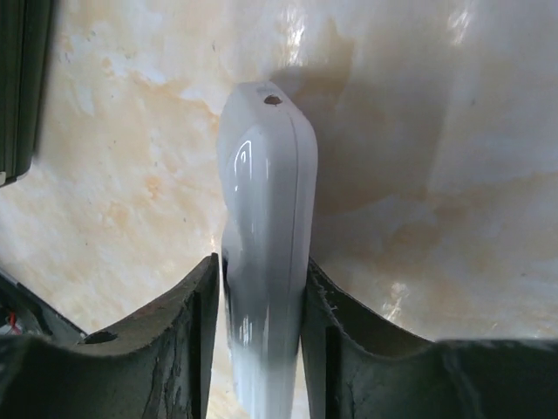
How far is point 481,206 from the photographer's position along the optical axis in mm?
104

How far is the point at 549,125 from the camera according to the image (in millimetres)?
88

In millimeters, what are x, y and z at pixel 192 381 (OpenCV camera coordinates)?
(-21, 42, 91)

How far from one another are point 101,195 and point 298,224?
0.163m

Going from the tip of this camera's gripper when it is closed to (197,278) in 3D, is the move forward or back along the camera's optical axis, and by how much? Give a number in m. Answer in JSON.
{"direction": "back", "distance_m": 0.033}

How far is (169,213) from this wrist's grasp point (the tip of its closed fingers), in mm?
64

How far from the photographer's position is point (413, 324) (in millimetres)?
136

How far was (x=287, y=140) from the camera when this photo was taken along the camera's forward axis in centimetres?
9.0

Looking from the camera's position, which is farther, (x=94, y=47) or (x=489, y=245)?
(x=94, y=47)

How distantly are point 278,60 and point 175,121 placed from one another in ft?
0.191

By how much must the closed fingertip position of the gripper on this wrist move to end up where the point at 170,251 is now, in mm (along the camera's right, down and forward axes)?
(-51, 2, 56)

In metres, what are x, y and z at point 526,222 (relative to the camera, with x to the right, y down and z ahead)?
(0.065, 0.003, 0.100)

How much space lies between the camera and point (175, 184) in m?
0.175

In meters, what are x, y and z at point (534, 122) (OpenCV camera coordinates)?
(0.060, -0.020, 0.089)

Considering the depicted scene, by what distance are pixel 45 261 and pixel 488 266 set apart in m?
0.352

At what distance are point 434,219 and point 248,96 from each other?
0.065 meters

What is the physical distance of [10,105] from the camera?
0.599ft

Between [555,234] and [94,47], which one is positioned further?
[94,47]

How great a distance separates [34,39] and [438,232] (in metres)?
0.185

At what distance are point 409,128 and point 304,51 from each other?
1.50 inches

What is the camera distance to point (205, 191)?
16.5cm

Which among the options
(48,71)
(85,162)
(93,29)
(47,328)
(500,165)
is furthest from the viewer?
(47,328)

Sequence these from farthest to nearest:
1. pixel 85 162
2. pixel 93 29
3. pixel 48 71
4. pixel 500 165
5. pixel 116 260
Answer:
pixel 116 260
pixel 85 162
pixel 48 71
pixel 93 29
pixel 500 165

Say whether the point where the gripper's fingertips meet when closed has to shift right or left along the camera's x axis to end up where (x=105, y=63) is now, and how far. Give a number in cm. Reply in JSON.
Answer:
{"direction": "left", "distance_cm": 6.8}

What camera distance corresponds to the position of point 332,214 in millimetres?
133

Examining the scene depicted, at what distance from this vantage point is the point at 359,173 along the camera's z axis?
0.395 feet

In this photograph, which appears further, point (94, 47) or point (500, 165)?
point (94, 47)
